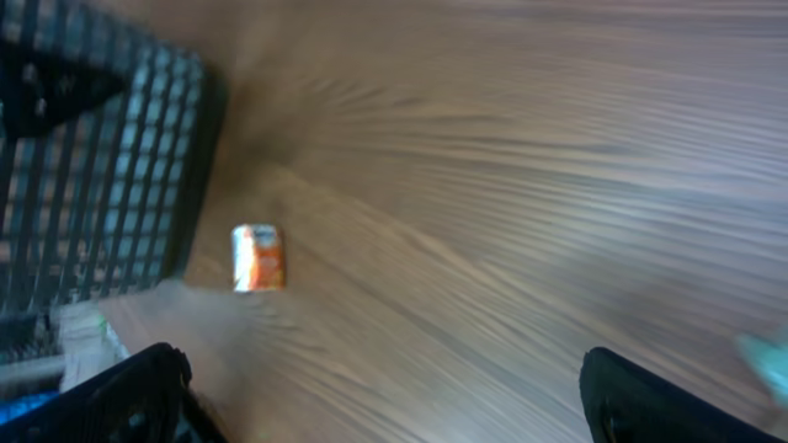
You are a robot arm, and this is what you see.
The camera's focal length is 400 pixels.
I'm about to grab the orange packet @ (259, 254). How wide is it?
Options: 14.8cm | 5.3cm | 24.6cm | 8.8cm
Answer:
5.3cm
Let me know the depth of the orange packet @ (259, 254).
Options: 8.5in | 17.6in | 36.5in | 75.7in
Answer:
17.6in
